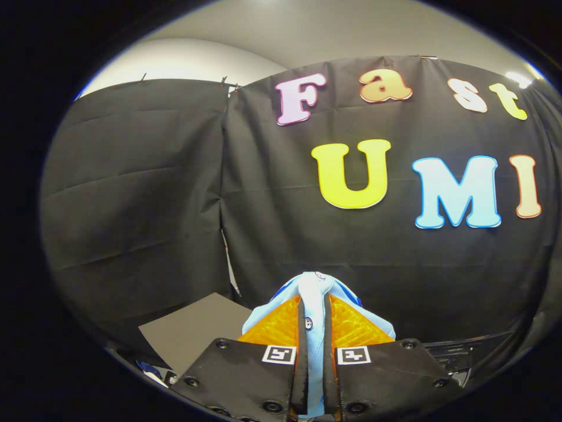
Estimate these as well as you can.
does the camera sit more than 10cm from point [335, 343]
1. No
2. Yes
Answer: 1
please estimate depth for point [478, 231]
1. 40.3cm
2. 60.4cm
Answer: 1
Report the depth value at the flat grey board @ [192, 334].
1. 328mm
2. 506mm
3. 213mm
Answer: 1
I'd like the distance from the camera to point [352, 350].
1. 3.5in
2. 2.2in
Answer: 2
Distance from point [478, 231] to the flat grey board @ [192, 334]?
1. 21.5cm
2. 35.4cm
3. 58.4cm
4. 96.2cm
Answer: 4
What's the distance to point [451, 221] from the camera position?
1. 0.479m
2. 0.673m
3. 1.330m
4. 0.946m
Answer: 1
